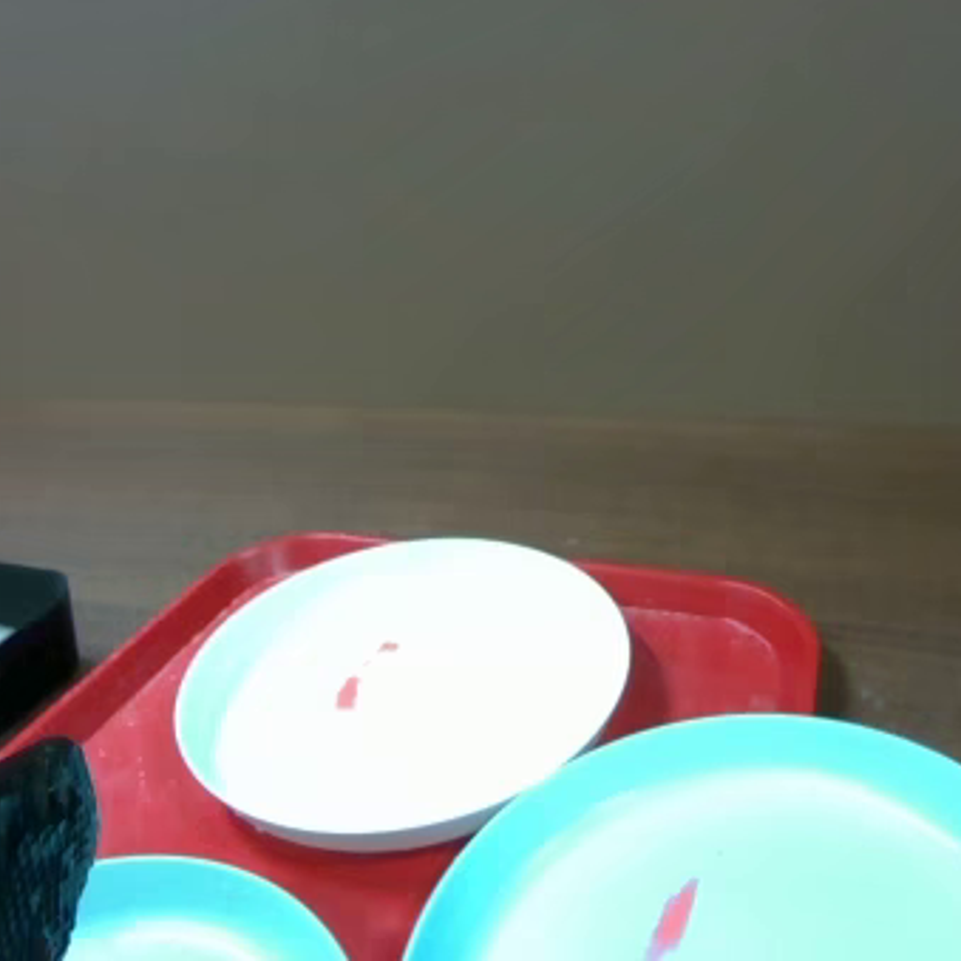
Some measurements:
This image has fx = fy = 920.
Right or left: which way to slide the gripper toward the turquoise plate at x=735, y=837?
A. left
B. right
B
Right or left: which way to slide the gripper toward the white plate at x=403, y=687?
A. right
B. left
B
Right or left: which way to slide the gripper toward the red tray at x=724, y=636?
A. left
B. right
B
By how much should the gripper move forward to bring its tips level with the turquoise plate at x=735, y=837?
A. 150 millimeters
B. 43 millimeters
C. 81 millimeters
A
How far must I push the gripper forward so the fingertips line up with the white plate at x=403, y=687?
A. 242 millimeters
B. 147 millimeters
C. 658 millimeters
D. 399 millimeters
A
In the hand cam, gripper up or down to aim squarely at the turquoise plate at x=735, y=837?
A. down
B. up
A
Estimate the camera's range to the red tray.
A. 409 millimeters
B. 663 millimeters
A
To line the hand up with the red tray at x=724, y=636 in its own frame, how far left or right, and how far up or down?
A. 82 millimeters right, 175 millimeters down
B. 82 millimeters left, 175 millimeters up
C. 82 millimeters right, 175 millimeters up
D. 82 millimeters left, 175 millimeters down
A
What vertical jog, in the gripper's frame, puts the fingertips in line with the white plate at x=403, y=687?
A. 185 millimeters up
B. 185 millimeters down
B
